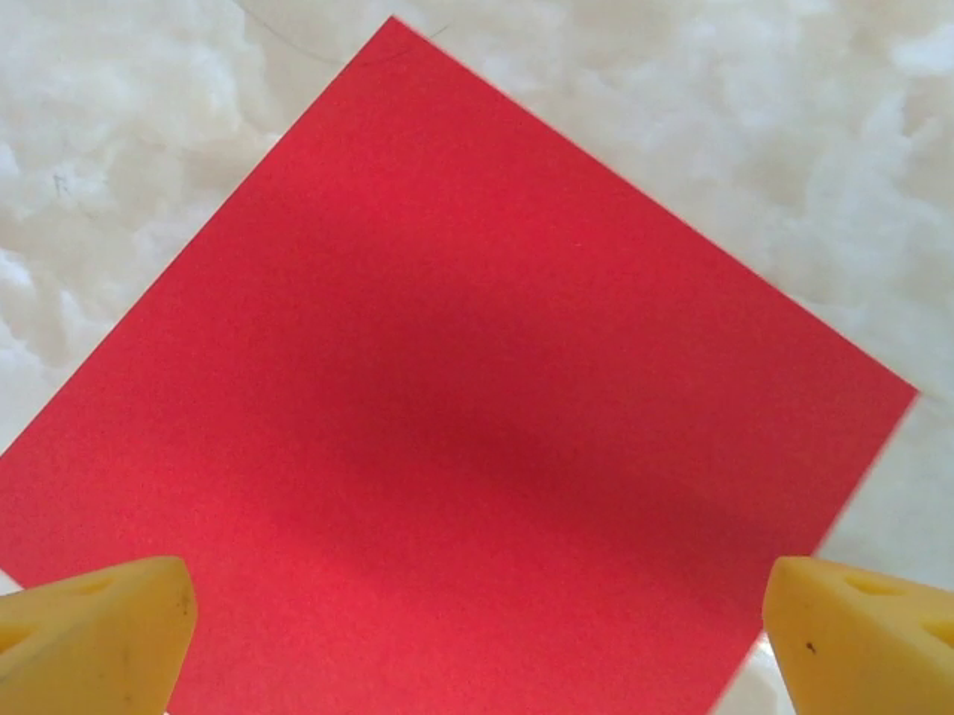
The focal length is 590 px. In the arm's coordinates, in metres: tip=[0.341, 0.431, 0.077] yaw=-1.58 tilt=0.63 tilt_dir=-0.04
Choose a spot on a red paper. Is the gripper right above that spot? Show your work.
Red paper: at (479, 443)
Going straight down, the gripper lands at: (473, 539)
Offset right in the image ≈ 0.002 m
Offset up in the image ≈ 0.026 m
Image right, in the arm's axes = (cos(yaw), sin(yaw)) = (cos(-1.58), sin(-1.58)) = (-0.009, -1.000)
Image up, in the arm's axes = (-sin(yaw), cos(yaw)) = (1.000, -0.009)
Move = offset right × image right + offset up × image up = 0.002 × (-0.009, -1.000) + 0.026 × (1.000, -0.009) = (0.026, -0.002) m
New position = tip + move = (0.341, 0.431) + (0.026, -0.002) = (0.367, 0.429) m
Length of the move = √(0.026² + (-0.002)²) = 0.026 m
Lined up (within 0.02 m)? 0.026 ≥ 0.02, so no
